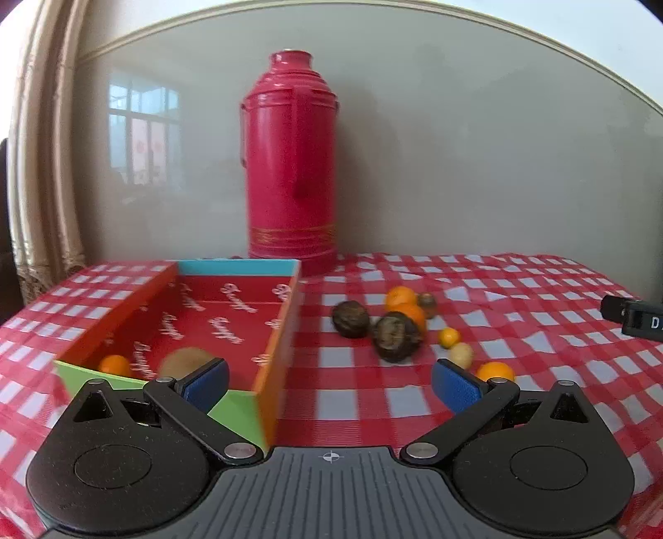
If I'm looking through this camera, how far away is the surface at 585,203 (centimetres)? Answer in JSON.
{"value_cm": 55.0}

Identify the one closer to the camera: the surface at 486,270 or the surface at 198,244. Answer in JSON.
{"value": "surface at 486,270"}

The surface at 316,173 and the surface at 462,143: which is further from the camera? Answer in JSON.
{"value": "surface at 462,143"}

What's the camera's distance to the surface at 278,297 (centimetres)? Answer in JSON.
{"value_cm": 37.6}

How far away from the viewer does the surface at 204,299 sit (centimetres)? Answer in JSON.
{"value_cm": 37.9}

